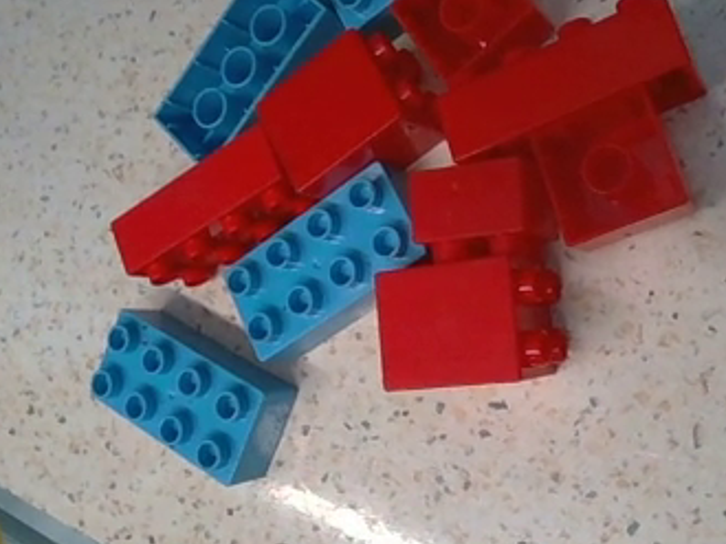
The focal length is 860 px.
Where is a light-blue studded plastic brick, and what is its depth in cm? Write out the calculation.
Pixel: (218, 410)
Edge pixels: (165, 443), (218, 347)
Apparent size = sqrt((218 - 165)^2 + (443 - 347)^2) = 110 px
Actual size ≈ 3.3 cm
Depth = focal length * actual size / apparent size = 860 * 3.3 / 110 = 25.8 cm
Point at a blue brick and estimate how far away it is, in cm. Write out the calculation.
Pixel: (300, 289)
Edge pixels: (294, 223), (360, 314)
Apparent size = sqrt((360 - 294)^2 + (314 - 223)^2) = 112 px
Actual size ≈ 3.3 cm
Depth = focal length * actual size / apparent size = 860 * 3.3 / 112 = 25.3 cm
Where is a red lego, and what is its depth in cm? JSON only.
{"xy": [467, 9], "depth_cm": 23.7}
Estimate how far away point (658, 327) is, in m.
0.228
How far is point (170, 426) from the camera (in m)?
0.268
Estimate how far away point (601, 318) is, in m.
0.235
